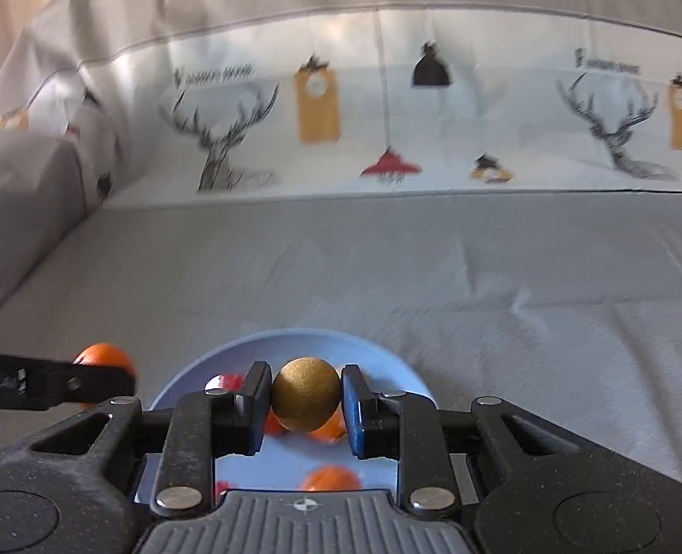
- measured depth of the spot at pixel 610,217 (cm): 44
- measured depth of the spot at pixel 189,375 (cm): 29
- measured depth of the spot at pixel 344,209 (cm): 50
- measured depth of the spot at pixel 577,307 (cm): 34
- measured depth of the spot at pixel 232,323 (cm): 37
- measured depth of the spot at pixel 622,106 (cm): 52
